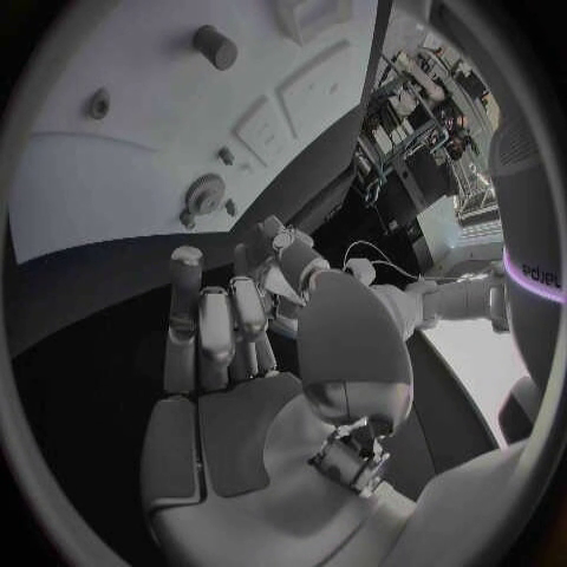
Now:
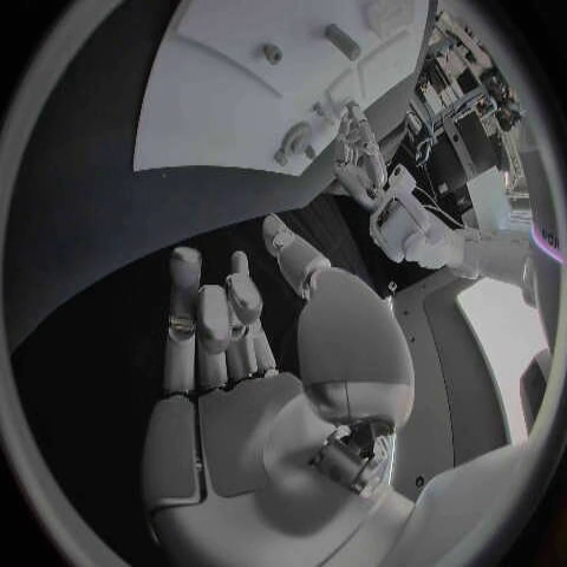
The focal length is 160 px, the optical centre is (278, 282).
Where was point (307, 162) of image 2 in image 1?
[231, 218]
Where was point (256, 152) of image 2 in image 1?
[152, 218]
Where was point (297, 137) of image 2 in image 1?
[201, 193]
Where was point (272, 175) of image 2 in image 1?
[188, 236]
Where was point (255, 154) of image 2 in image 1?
[151, 220]
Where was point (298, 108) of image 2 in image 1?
[192, 158]
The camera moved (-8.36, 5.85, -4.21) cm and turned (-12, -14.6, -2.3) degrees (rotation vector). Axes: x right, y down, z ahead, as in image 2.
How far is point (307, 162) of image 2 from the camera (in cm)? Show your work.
Match in image 1: (231, 218)
Lens distortion: too large to triangulate
Depth by eye ≈ 37.2 cm
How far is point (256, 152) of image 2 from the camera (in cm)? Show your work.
Match in image 1: (152, 218)
Lens distortion: too large to triangulate
Depth by eye ≈ 22.6 cm
